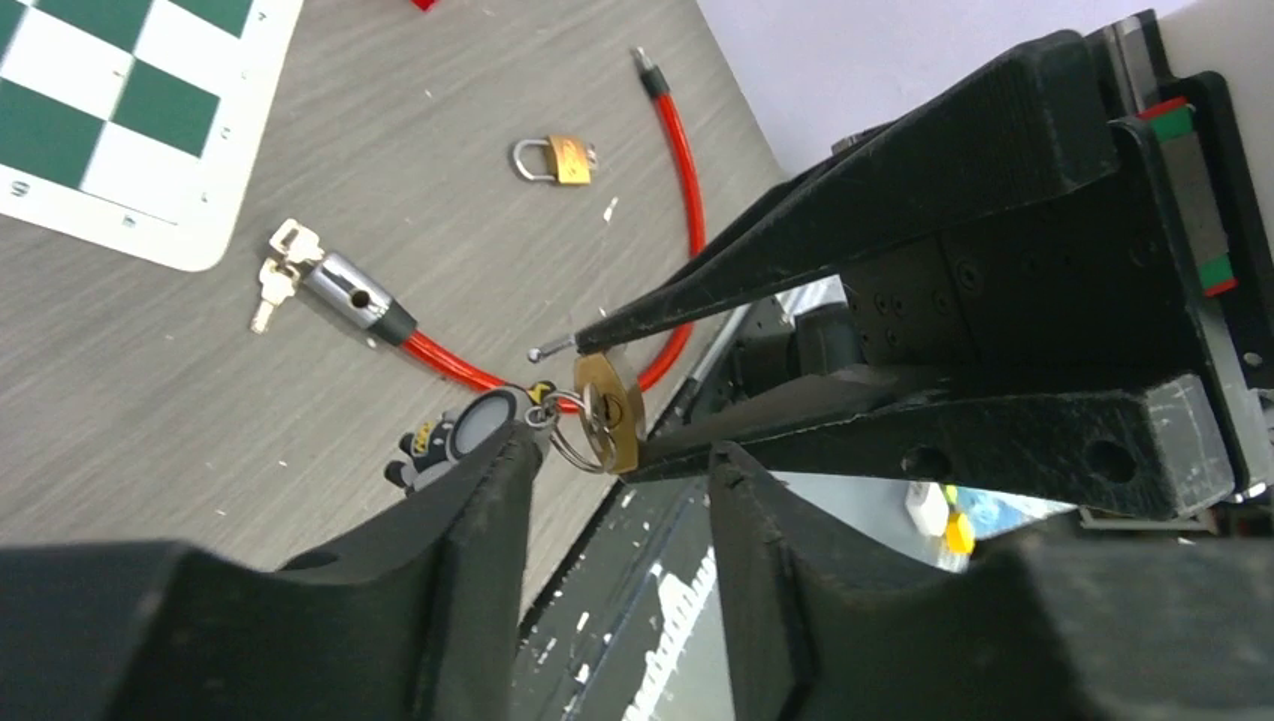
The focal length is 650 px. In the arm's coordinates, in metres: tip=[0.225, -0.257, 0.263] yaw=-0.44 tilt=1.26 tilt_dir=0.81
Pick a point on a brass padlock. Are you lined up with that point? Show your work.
Brass padlock: pixel (607, 386)
Going straight down, the gripper lands at: (274, 489)
Offset right in the picture ≈ 0.001 m
Offset up in the picture ≈ 0.014 m
Picture right, in the arm's axes = (cos(yaw), sin(yaw)) = (cos(-0.44), sin(-0.44)) = (0.905, -0.426)
Picture up, in the arm's axes = (-sin(yaw), cos(yaw)) = (0.426, 0.905)
Move = offset right × picture right + offset up × picture up = 0.001 × (0.905, -0.426) + 0.014 × (0.426, 0.905) = (0.007, 0.012) m
Target = tip + move = (0.225, -0.257) + (0.007, 0.012) = (0.232, -0.245) m
Distance to move = √(0.007² + 0.012²) = 0.014 m
Lined up (within 0.02 m)? 0.014 < 0.02, so yes
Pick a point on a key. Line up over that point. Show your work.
Key: pixel (277, 277)
Going straight down, the gripper lands at: (274, 489)
Offset right in the picture ≈ -0.014 m
Offset up in the picture ≈ 0.108 m
Picture right, in the arm's axes = (cos(yaw), sin(yaw)) = (cos(-0.44), sin(-0.44)) = (0.905, -0.426)
Picture up, in the arm's axes = (-sin(yaw), cos(yaw)) = (0.426, 0.905)
Move = offset right × picture right + offset up × picture up = -0.014 × (0.905, -0.426) + 0.108 × (0.426, 0.905) = (0.033, 0.104) m
Target = tip + move = (0.225, -0.257) + (0.033, 0.104) = (0.258, -0.153) m
Distance to move = √(0.033² + 0.104²) = 0.109 m
Lined up before the move (within 0.02 m)? 0.109 ≥ 0.02, so no
